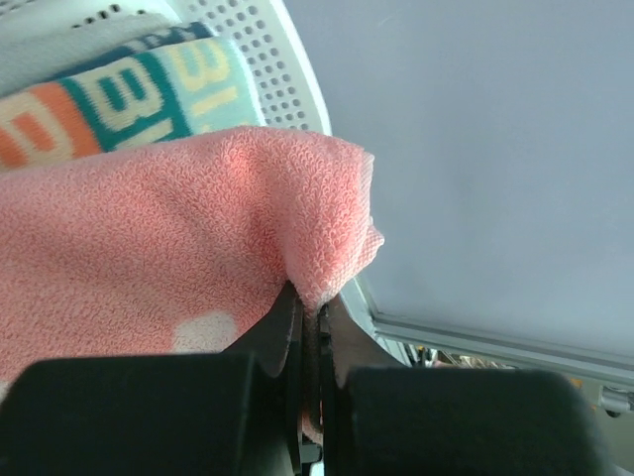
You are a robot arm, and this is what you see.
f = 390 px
[request] Depth-wise, which is further back, the surface at (97,334) or the surface at (369,289)?
[reply] The surface at (369,289).
[request] What's the camera's distance to the surface at (514,119)? A rough figure will do.
[reply] 33cm.
[request] Camera-to-surface at (415,132) range? A rough figure will do.
[reply] 38cm.
[request] How far does the camera sit from the surface at (33,346)? A rough figure will do.
[reply] 13cm.
[request] What is the distance between the camera and the surface at (519,345)? A rough figure will do.
[reply] 52cm.
[request] The surface at (97,334) is how far from the surface at (519,345)? A rough figure will do.
[reply] 54cm.
